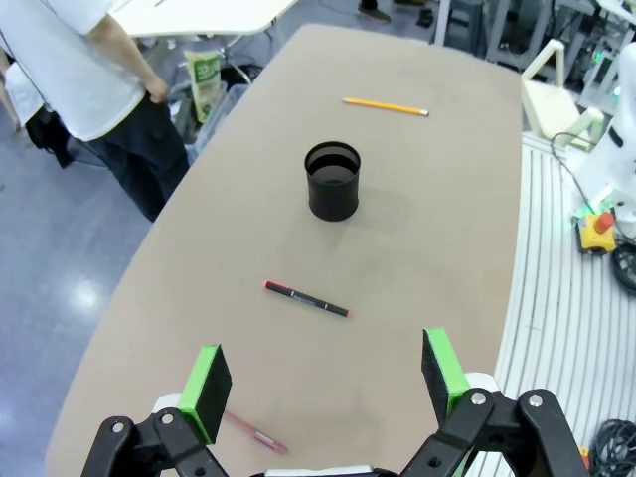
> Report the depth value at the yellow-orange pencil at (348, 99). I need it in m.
0.709 m
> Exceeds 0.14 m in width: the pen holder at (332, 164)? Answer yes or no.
no
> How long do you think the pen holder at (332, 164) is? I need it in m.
0.126 m
